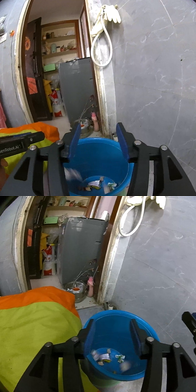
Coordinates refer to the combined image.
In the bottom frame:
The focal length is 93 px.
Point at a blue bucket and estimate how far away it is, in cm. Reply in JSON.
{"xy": [120, 312], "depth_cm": 37.1}
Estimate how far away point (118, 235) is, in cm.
60.8
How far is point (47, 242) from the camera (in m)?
1.014
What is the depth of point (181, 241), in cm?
33.2
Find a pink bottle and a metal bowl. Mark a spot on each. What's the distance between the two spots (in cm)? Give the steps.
Pink bottle: pixel (90, 286), depth ≈ 98.2 cm
Metal bowl: pixel (79, 298), depth ≈ 91.6 cm
Difference in the image plane ≈ 16.5 cm
Depth difference = 98.2 − 91.6 = 6.6 cm
Total distance = √(difference in the image plane² + depth difference²) = √(16.5² + 6.6²) = 17.8 cm
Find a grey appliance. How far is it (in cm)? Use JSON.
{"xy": [81, 249], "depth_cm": 86.5}
